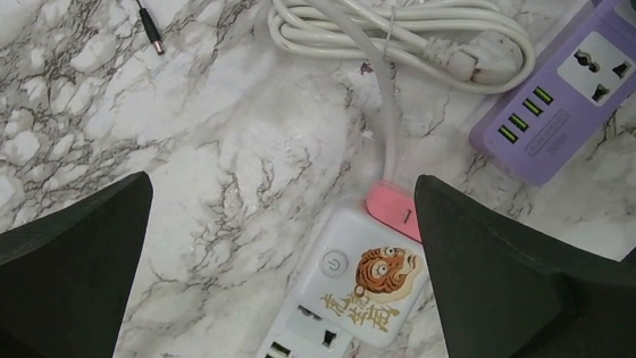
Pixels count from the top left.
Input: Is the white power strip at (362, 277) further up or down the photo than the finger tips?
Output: down
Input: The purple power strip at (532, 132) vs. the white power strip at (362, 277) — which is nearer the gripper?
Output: the white power strip
